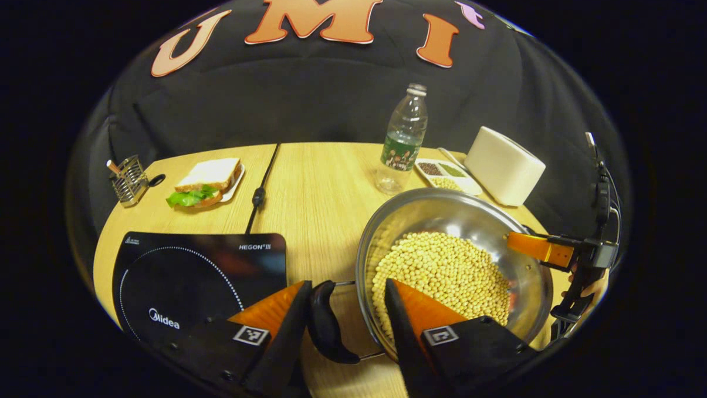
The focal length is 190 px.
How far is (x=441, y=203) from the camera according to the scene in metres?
0.220

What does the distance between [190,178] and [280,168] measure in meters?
0.182

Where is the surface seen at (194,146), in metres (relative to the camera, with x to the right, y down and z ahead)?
(-0.518, -0.204, 0.425)

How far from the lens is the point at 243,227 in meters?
0.218

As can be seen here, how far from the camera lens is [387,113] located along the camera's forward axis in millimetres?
516

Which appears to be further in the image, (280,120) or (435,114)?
(435,114)

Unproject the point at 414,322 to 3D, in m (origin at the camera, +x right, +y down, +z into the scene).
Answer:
(0.034, 0.075, 0.076)

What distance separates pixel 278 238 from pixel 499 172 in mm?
445

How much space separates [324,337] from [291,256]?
11.8 centimetres

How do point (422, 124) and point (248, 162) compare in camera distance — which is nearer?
point (422, 124)

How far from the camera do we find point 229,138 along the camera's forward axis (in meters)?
0.454

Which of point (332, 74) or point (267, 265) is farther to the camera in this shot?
point (332, 74)

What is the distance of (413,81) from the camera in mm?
443

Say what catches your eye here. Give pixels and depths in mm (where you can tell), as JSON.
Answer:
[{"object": "plate", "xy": [232, 190], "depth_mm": 271}, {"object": "steel pot", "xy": [442, 211], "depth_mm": 228}, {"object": "water bottle", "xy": [403, 140]}, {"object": "wire holder", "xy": [127, 178]}, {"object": "black induction cooktop", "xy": [195, 279]}]

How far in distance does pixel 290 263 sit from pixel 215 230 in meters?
0.129

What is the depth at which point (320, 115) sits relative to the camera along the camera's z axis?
48.4cm

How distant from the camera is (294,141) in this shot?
52.5 cm

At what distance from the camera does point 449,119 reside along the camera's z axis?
0.556 metres
